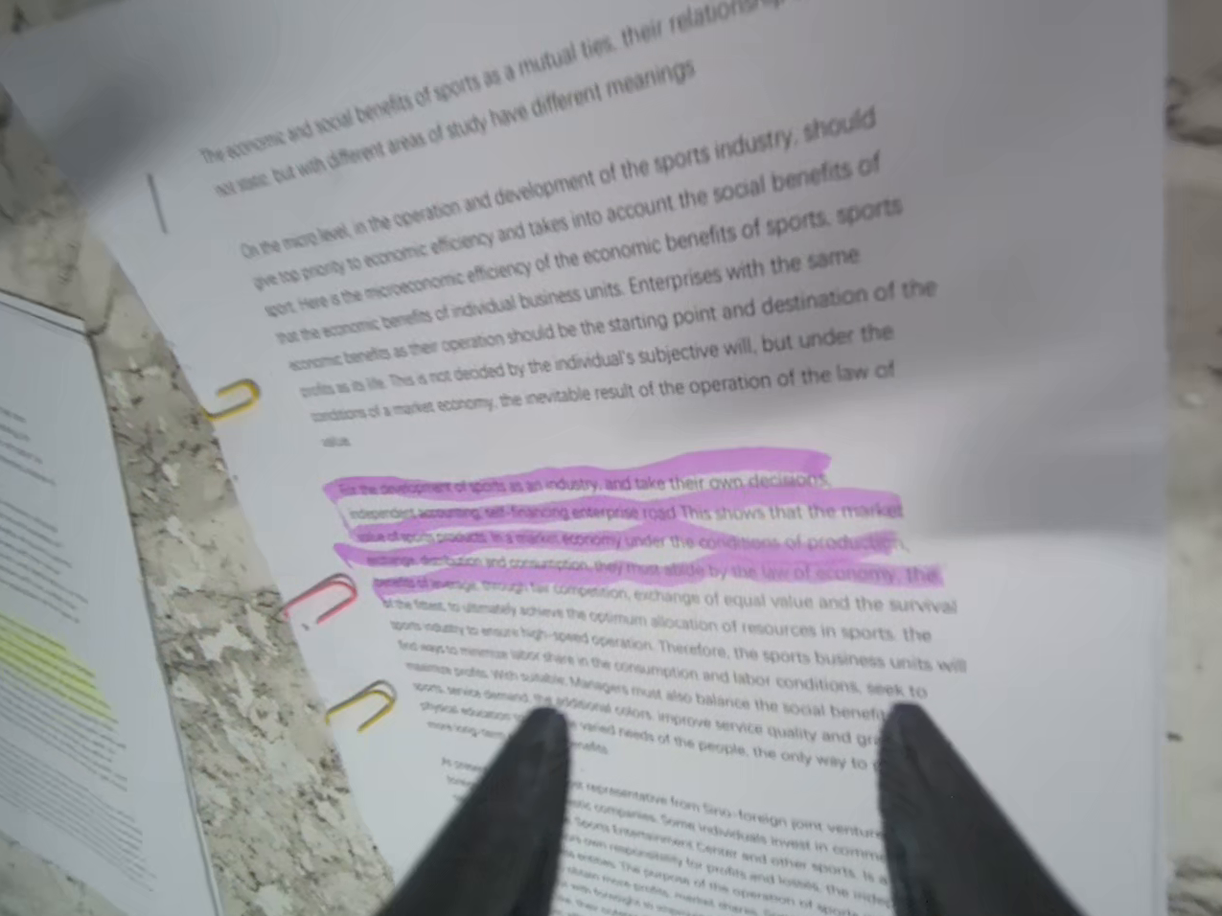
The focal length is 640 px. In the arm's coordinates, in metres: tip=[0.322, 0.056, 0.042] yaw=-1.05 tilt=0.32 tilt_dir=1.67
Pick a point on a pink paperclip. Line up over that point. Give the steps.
Pink paperclip: pixel (334, 583)
Where the gripper would land: (767, 584)
Gap right in the image ≈ -0.120 m
Gap up in the image ≈ -0.028 m
Image right, in the arm's axes = (cos(yaw), sin(yaw)) = (cos(-1.05), sin(-1.05)) = (0.498, -0.867)
Image up, in the arm's axes = (-sin(yaw), cos(yaw)) = (0.867, 0.498)
Move = gap right × image right + gap up × image up = -0.120 × (0.498, -0.867) + (-0.028) × (0.867, 0.498) = (-0.084, 0.090) m
Target = tip + move = (0.322, 0.056) + (-0.084, 0.090) = (0.238, 0.146) m
Distance to move = √((-0.084)² + 0.090²) = 0.123 m
Lined up before moving (within 0.02 m)? 0.123 ≥ 0.02, so no
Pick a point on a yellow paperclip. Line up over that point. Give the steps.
Yellow paperclip: pixel (379, 686)
Where the gripper would land: (767, 584)
Gap right in the image ≈ -0.112 m
Gap up in the image ≈ -0.059 m
Image right, in the arm's axes = (cos(yaw), sin(yaw)) = (cos(-1.05), sin(-1.05)) = (0.498, -0.867)
Image up, in the arm's axes = (-sin(yaw), cos(yaw)) = (0.867, 0.498)
Move = gap right × image right + gap up × image up = -0.112 × (0.498, -0.867) + (-0.059) × (0.867, 0.498) = (-0.107, 0.068) m
Target = tip + move = (0.322, 0.056) + (-0.107, 0.068) = (0.215, 0.124) m
Distance to move = √((-0.107)² + 0.068²) = 0.127 m
Lined up before moving (within 0.02 m)? 0.127 ≥ 0.02, so no
